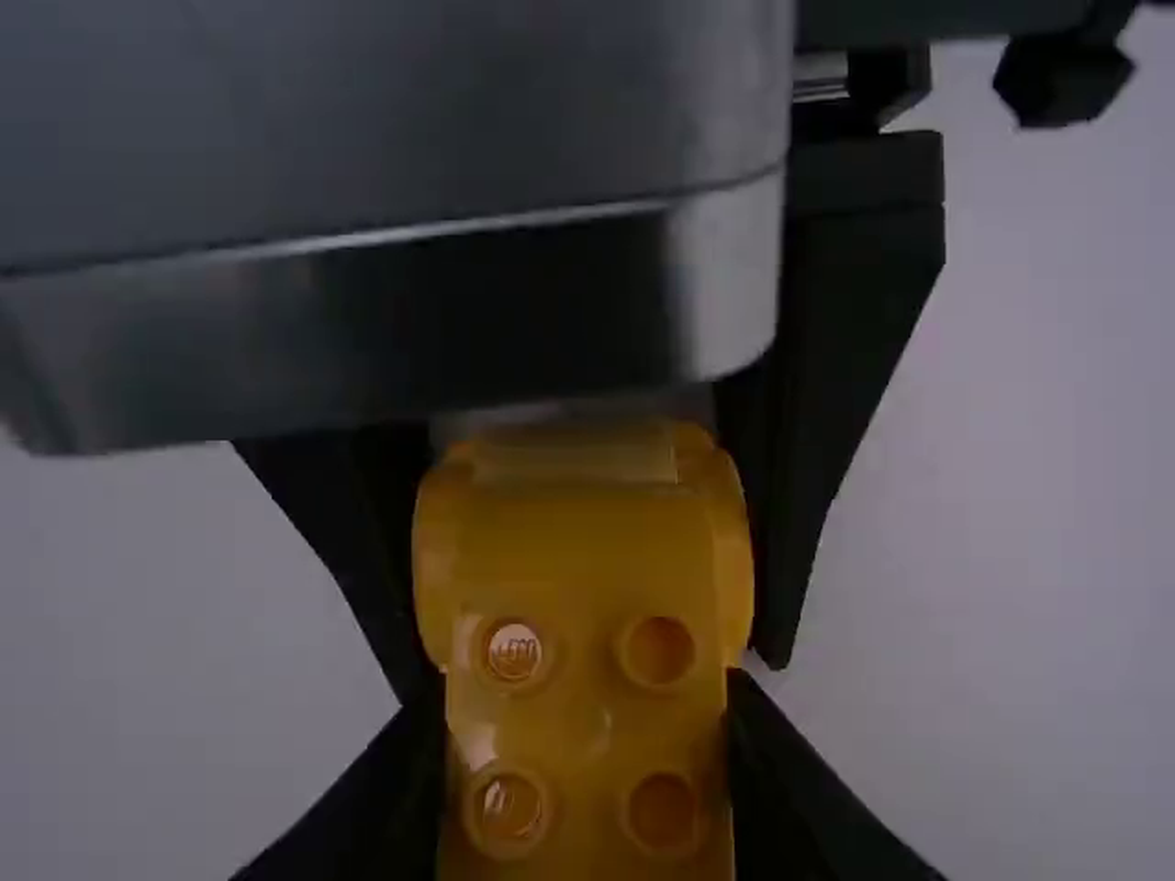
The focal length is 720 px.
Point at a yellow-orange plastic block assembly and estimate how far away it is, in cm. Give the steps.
Pixel: (581, 555)
Endpoints: (428, 651), (742, 651)
Apparent span = 742 - 428 = 314 px
Real span ≈ 3.8 cm
Distance = focal length × real span / apparent span = 720 × 3.8 / 314 = 8.7 cm
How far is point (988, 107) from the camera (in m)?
0.176
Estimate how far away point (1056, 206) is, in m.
0.167
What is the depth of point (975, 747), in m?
0.133
